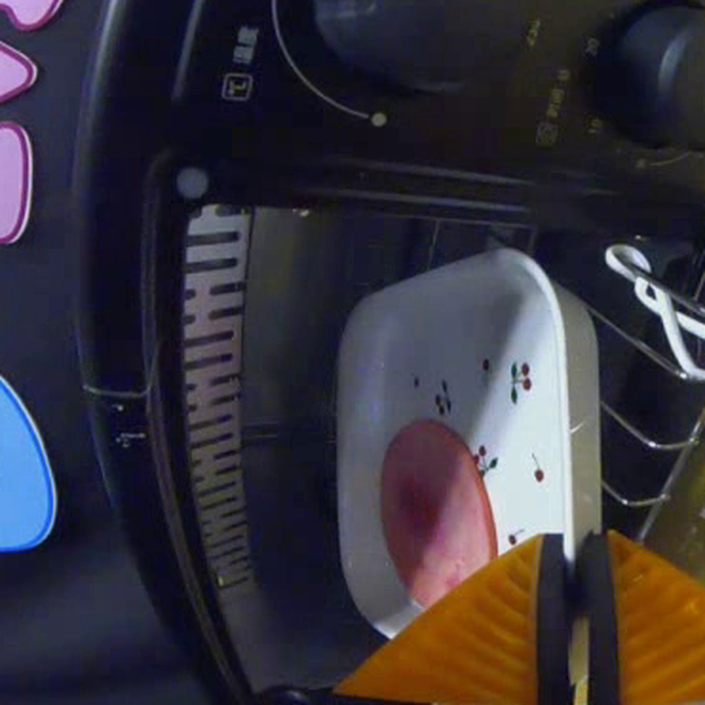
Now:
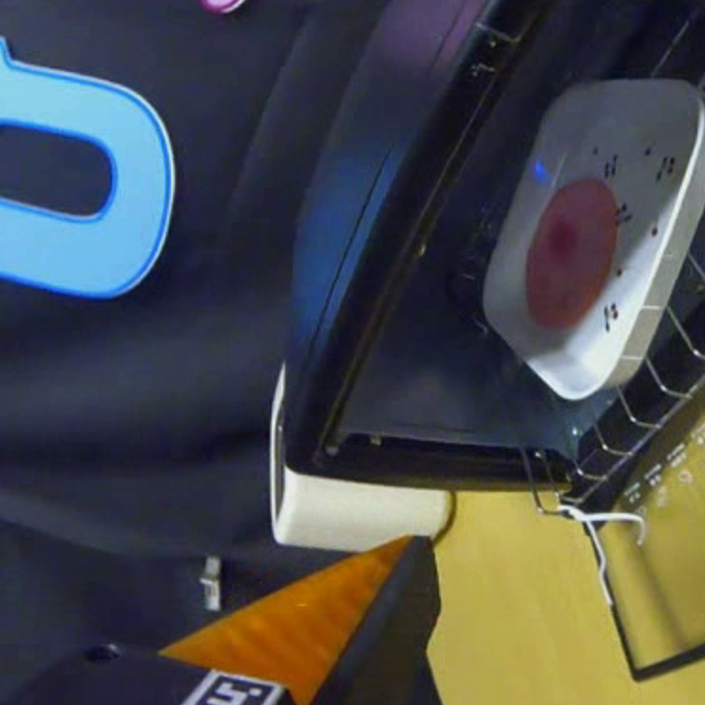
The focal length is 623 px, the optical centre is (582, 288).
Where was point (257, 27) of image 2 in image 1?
[50, 249]
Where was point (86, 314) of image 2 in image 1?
[24, 561]
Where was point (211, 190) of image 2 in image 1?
[75, 428]
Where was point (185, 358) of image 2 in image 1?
[129, 590]
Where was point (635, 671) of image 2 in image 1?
out of view
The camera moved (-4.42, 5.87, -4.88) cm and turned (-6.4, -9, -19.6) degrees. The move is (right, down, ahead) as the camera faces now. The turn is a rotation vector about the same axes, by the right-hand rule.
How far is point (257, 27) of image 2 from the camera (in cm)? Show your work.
Match in image 1: (50, 249)
Lens distortion: too large to triangulate
Depth ~ 50.9 cm
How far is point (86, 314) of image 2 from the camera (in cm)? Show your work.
Match in image 1: (24, 561)
Lens distortion: too large to triangulate
Depth ~ 59.6 cm
